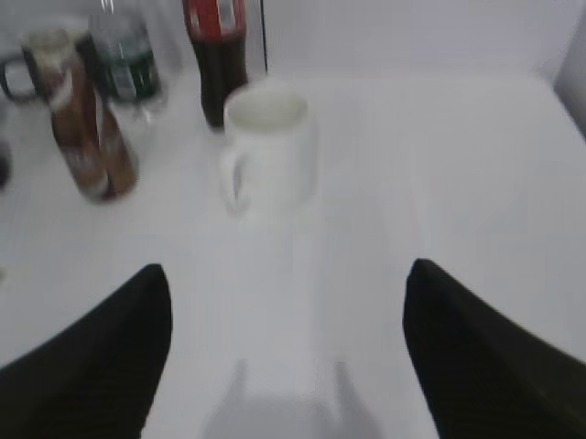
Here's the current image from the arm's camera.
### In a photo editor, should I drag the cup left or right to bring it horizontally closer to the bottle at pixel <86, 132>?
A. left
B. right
A. left

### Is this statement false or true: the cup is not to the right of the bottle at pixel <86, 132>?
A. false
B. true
A. false

